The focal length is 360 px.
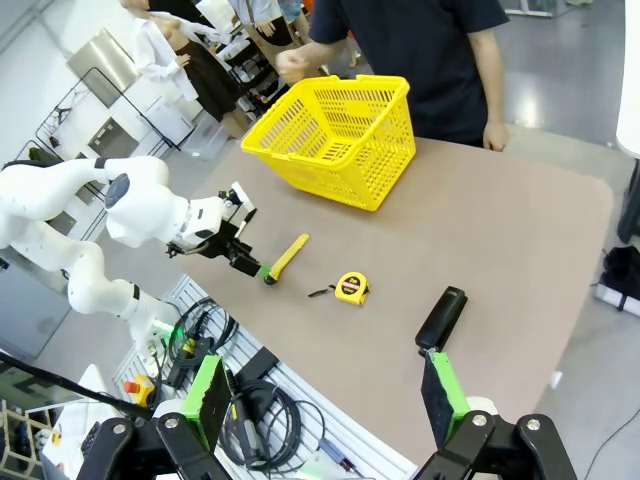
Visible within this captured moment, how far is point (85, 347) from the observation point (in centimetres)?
285.5

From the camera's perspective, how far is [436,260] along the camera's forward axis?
634 millimetres

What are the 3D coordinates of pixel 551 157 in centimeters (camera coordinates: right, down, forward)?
(122.9, -48.3, 161.7)

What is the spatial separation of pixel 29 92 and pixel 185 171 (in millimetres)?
2147

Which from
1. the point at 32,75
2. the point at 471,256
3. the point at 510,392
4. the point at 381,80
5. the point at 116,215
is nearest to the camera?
the point at 510,392

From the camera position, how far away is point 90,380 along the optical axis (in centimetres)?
111.0

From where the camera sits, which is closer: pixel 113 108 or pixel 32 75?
pixel 32 75

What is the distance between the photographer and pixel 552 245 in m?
0.533

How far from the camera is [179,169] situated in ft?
12.259

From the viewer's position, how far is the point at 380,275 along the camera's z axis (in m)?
0.677

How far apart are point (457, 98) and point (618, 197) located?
3.874ft

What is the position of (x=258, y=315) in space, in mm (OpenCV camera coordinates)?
(-133, 145, 771)

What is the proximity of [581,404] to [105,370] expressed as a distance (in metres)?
3.142

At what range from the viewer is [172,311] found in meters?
1.114

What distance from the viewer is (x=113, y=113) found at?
3.583 metres

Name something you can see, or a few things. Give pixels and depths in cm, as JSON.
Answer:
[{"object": "knife", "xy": [287, 254], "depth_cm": 81.3}]

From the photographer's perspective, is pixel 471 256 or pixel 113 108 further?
pixel 113 108

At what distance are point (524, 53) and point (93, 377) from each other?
322.7 centimetres
